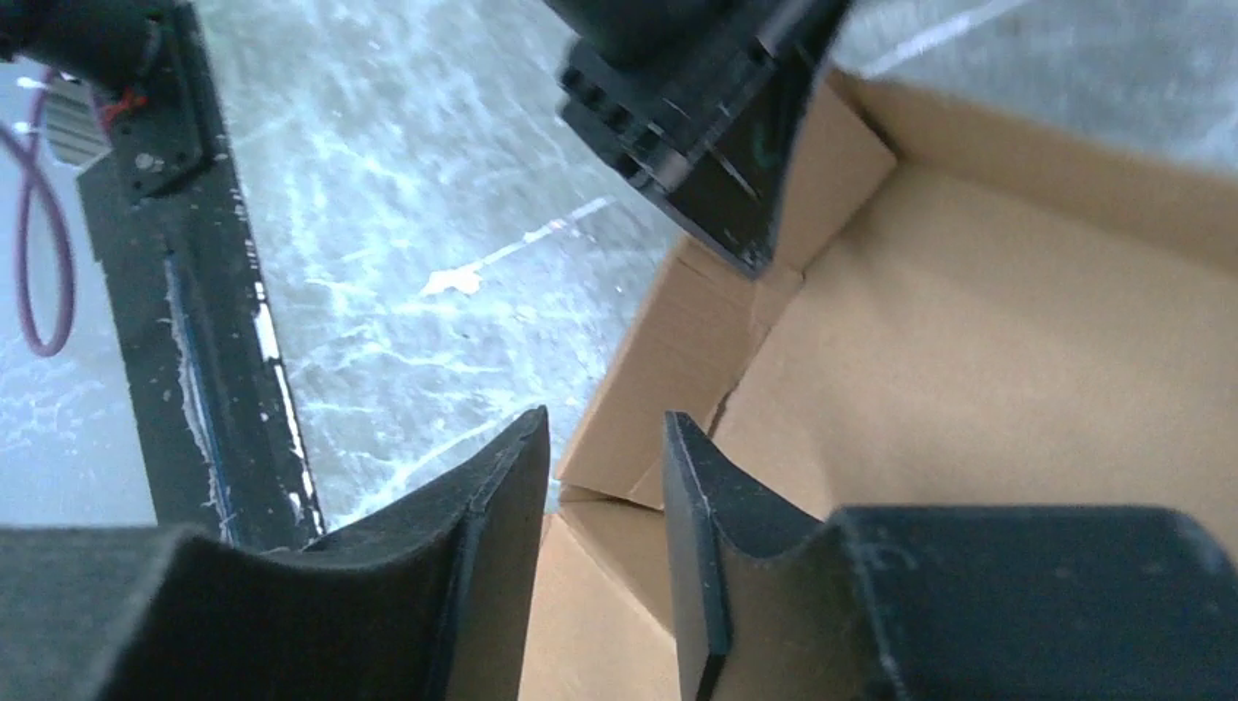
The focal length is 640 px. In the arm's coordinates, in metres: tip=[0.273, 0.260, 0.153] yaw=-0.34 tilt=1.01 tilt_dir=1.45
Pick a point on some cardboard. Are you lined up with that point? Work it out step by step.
Cardboard: at (973, 351)
Where the gripper would land if lowered vertically: (719, 422)
Gap right in the picture ≈ 0.101 m
Gap up in the picture ≈ 0.028 m
Picture right, in the arm's axes = (cos(yaw), sin(yaw)) = (cos(-0.34), sin(-0.34)) = (0.943, -0.333)
Picture up, in the arm's axes = (-sin(yaw), cos(yaw)) = (0.333, 0.943)
Move = gap right * picture right + gap up * picture up = 0.101 * (0.943, -0.333) + 0.028 * (0.333, 0.943) = (0.105, -0.007) m
New position = tip + move = (0.273, 0.260) + (0.105, -0.007) = (0.378, 0.253) m
Distance to move = sqrt(0.105^2 + (-0.007)^2) = 0.105 m
Lined up (within 0.02 m)? 0.105 >= 0.02, so no
